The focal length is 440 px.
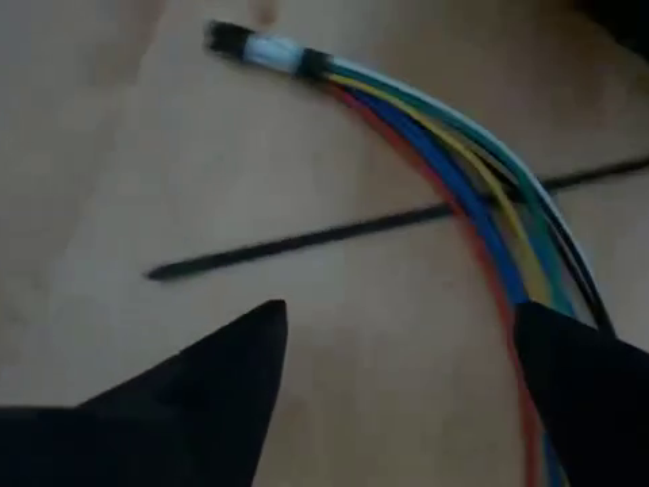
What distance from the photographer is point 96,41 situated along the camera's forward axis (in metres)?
0.17

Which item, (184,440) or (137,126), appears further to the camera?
(137,126)

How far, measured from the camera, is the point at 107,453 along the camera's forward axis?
0.04m

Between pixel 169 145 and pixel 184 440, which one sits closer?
pixel 184 440

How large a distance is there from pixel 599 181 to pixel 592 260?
0.105 feet

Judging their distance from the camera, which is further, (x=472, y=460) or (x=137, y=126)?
(x=137, y=126)

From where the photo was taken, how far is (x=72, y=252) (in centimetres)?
14.9

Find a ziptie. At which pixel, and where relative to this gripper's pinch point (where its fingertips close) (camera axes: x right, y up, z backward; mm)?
(329, 237), offset (-17, 21, -45)

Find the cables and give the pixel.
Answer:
[475, 200]

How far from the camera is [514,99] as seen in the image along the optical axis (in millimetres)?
169

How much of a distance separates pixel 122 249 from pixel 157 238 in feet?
0.04

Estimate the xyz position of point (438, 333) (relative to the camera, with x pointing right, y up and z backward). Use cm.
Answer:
(3.8, -3.0, -14.4)

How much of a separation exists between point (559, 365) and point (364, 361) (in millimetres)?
69

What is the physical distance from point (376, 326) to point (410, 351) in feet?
0.04

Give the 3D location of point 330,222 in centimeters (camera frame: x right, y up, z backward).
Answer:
(0.2, 0.7, -15.4)

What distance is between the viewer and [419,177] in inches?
6.26

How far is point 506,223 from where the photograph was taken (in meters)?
0.15

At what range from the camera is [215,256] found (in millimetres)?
149

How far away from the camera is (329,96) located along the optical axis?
6.60 inches
